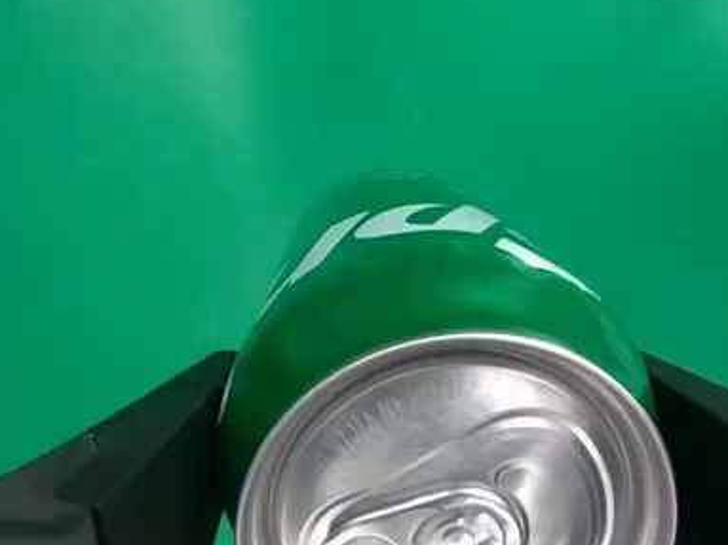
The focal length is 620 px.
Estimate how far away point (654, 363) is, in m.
0.099
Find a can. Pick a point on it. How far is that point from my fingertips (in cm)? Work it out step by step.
Where the fingertips would meet: pixel (443, 383), depth ≈ 10.9 cm
Can: pixel (445, 454), depth ≈ 7.8 cm
Ahead = object depth - fingertip depth = 7.8 - 10.9 = -3.1 cm
Right of the fingertips ≈ -0.3 cm
Down from the fingertips ≈ 0.4 cm
Straight-line distance = √(ahead² + right² + down²) = √((-3.1)² + (-0.3)² + 0.4²) = 3.1 cm
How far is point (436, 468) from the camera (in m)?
0.078
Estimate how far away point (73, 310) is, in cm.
27.9
